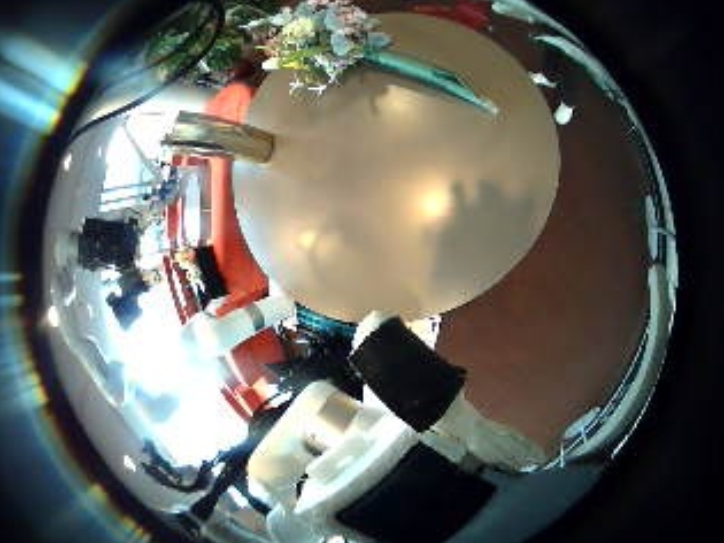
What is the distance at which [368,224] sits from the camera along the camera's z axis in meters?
0.32

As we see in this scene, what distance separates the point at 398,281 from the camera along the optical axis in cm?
32.6

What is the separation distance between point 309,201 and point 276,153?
7.64 inches

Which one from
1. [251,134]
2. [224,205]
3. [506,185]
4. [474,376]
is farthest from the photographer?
[474,376]

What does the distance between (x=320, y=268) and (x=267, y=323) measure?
0.28 meters

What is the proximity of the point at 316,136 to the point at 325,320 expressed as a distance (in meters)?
0.51

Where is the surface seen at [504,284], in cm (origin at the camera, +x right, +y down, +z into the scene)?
(84.0, 7.9, 84.5)

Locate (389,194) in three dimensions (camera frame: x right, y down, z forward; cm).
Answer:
(5.0, -13.8, 29.4)

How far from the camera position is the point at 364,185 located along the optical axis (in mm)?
309

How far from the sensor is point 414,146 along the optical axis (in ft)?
0.82

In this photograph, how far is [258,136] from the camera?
32.9cm

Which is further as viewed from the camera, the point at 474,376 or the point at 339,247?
the point at 474,376

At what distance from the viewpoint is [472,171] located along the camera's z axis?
22.4 cm

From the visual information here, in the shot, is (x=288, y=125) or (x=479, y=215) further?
(x=288, y=125)

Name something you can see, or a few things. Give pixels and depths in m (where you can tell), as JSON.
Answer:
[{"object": "bouquet", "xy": [322, 35]}, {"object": "round bench", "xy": [421, 192], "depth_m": 0.269}]

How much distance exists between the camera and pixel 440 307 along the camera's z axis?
0.992 feet

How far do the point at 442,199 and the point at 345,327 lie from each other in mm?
426

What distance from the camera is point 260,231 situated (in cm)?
47.0
